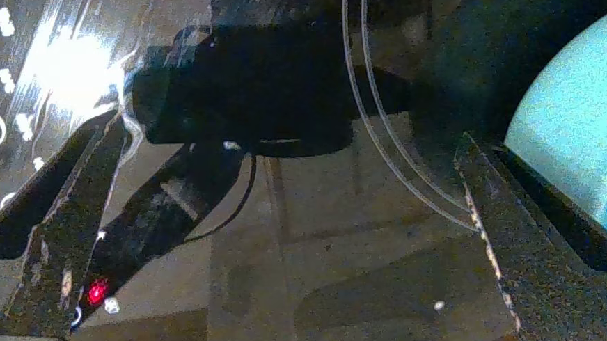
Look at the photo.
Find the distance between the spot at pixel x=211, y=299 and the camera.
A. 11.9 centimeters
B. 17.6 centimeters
B
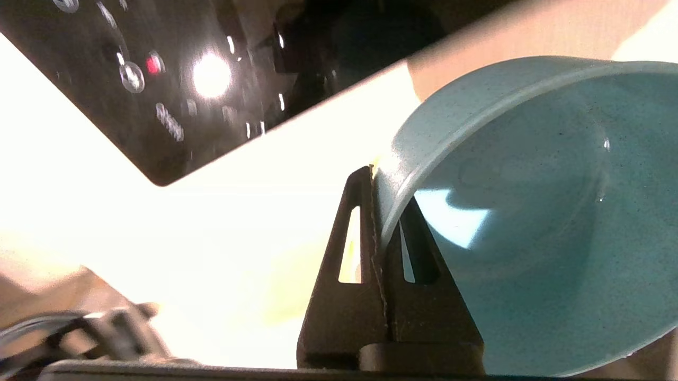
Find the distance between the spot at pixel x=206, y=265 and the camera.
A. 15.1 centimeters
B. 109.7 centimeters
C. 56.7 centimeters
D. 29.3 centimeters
D
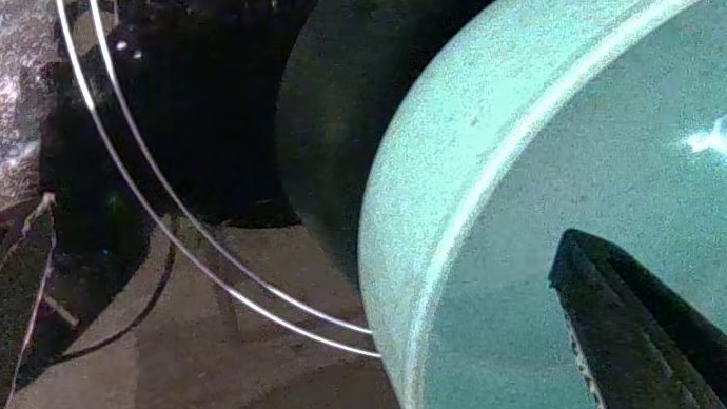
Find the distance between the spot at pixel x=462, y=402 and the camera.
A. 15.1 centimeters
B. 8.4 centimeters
A
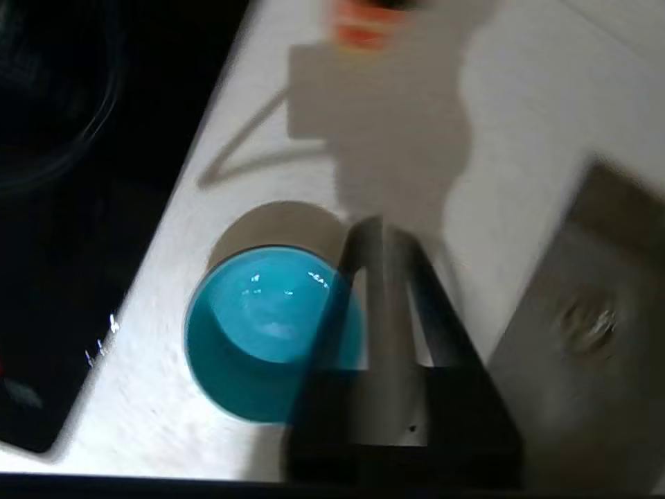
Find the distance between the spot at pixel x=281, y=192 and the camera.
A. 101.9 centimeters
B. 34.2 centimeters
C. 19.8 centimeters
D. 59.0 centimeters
B
